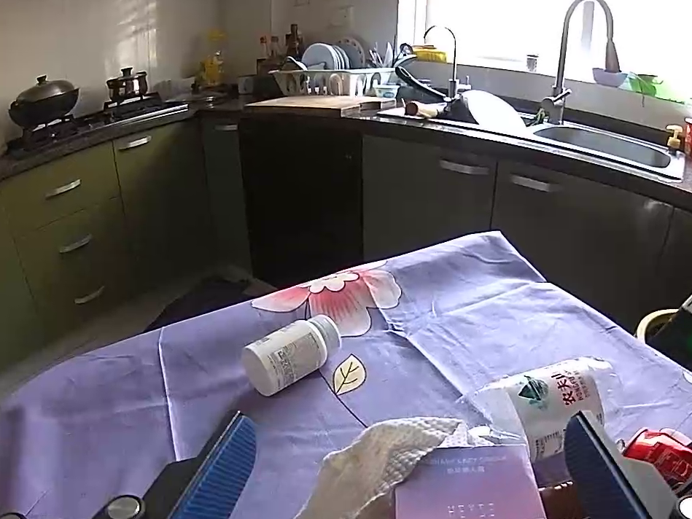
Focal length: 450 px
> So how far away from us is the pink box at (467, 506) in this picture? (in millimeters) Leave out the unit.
210
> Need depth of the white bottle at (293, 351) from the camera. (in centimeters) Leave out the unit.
36.9
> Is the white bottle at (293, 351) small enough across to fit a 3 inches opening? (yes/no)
yes
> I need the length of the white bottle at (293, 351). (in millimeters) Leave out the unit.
91
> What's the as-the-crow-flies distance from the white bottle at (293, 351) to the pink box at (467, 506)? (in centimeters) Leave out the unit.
21.3
